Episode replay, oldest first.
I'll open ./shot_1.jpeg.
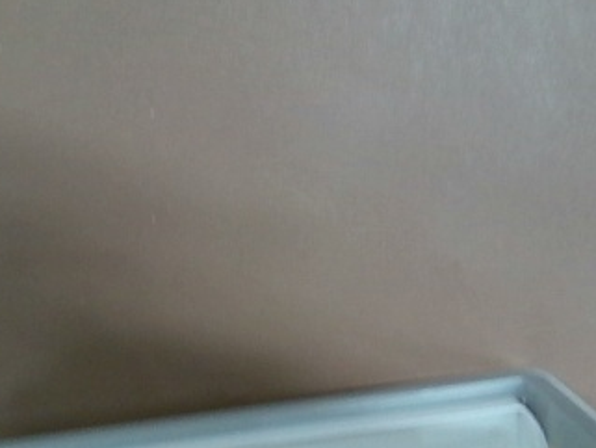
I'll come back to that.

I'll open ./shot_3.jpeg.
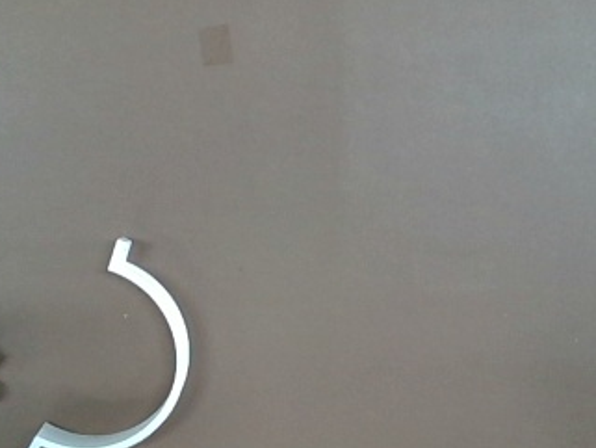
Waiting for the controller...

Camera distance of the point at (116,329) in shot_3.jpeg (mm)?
Roughly 571 millimetres

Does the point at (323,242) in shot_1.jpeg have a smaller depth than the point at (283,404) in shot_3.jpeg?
Yes

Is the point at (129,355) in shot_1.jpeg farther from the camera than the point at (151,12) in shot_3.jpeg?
No

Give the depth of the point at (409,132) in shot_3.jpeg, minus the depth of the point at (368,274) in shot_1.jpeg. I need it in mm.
244 millimetres

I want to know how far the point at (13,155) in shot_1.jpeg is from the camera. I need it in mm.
Roughly 306 millimetres

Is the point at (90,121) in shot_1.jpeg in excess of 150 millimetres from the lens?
Yes

